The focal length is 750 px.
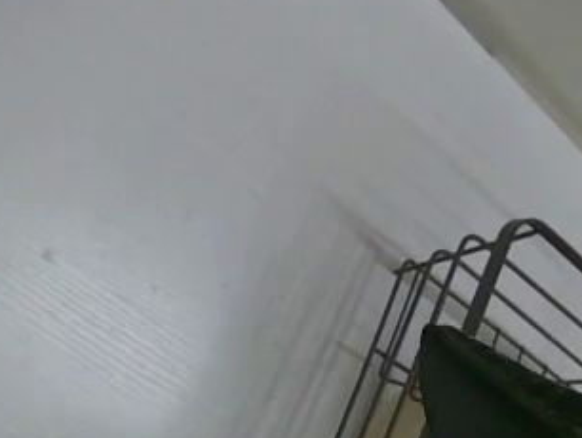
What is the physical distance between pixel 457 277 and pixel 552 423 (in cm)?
45.1

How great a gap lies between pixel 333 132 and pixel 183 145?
109 millimetres

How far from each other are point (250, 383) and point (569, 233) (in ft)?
1.06

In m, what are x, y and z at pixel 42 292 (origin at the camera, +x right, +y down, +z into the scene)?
(-0.122, 0.036, 0.356)

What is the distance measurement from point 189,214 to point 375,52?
17.9 cm

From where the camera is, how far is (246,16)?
1.445ft

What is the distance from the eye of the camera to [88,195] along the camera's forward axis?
0.37 m

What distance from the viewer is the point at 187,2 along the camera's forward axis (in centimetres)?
41.7

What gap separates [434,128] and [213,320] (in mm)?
219

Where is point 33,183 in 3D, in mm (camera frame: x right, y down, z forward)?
(-127, -17, 357)

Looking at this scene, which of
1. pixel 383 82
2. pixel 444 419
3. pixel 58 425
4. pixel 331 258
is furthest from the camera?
pixel 383 82

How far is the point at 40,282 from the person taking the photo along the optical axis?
0.36 m

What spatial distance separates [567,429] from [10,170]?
1.026 feet

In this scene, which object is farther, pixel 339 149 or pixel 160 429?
pixel 339 149

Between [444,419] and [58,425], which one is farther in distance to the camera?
[58,425]

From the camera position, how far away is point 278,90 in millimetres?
452

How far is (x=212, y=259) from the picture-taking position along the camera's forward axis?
0.42 metres

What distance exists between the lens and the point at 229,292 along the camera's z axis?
42.2 centimetres

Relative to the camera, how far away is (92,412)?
1.205 feet

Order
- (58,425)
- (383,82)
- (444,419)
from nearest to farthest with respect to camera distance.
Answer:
(444,419) → (58,425) → (383,82)

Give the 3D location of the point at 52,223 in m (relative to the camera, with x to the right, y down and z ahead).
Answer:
(-0.119, 0.002, 0.361)

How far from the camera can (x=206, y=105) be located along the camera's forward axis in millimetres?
420

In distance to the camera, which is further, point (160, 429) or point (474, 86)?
point (474, 86)
